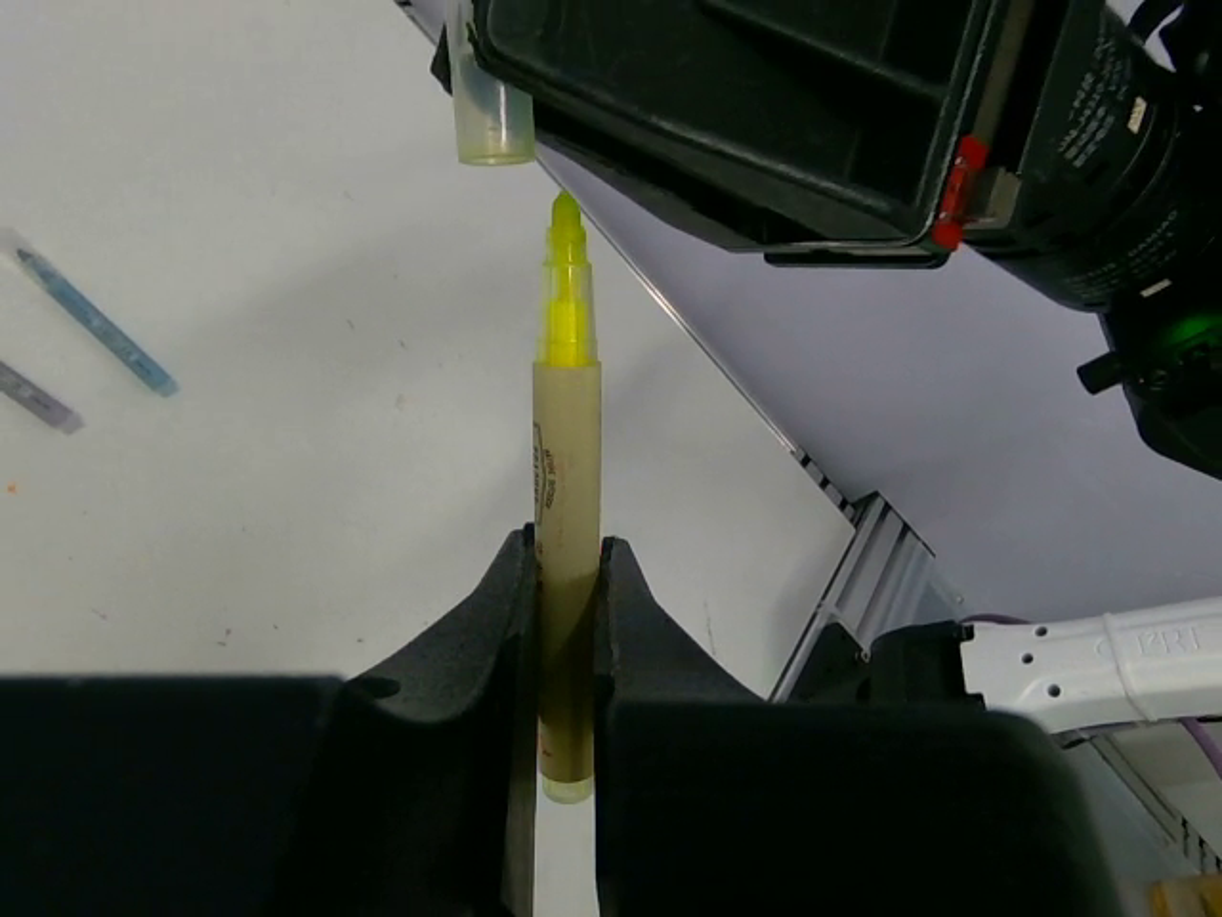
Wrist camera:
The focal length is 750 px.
Query: If the blue pen seen at (41, 268) were exchanged with the yellow pen seen at (566, 367), would the blue pen seen at (41, 268) have to travel leftward in the camera's view?
A) no
B) yes
Result: A
Query: Measured horizontally, which is nearer the right border of the photo: the yellow pen seen at (566, 367) or the blue pen seen at (41, 268)?
A) the blue pen
B) the yellow pen
Result: B
